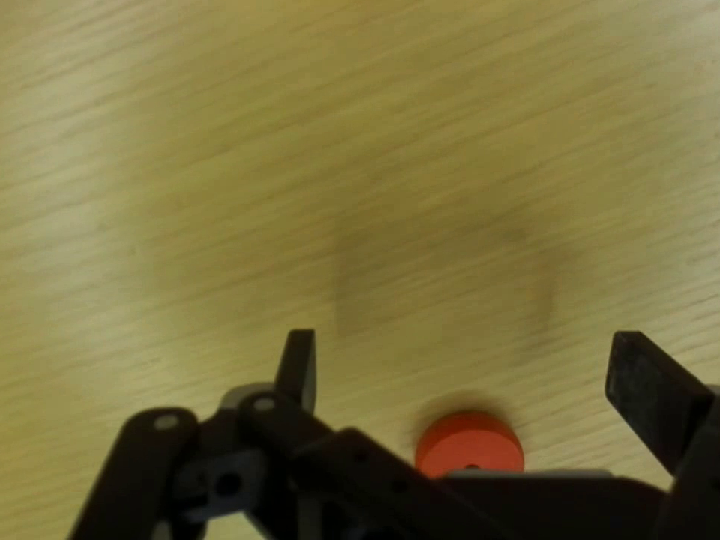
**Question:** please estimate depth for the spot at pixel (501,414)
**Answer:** 18.9 cm

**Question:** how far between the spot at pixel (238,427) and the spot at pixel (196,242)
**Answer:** 7.3 cm

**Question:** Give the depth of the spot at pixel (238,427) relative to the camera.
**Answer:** 11.1 cm

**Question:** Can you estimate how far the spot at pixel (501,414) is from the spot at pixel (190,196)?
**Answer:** 12.5 cm

